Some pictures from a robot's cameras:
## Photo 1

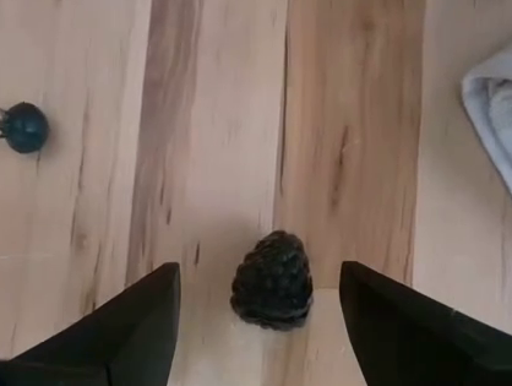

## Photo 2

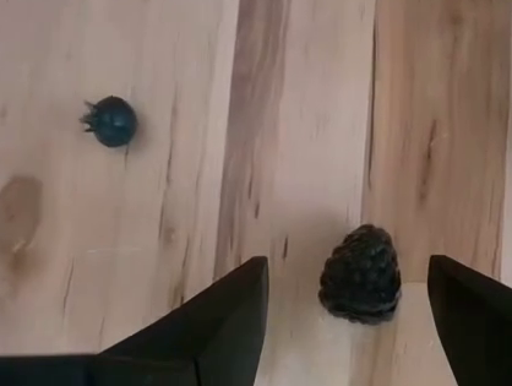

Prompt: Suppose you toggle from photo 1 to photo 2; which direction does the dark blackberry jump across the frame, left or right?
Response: right

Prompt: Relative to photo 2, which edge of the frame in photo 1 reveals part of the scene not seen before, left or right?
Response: right

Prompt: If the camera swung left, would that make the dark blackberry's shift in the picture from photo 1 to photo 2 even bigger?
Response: yes

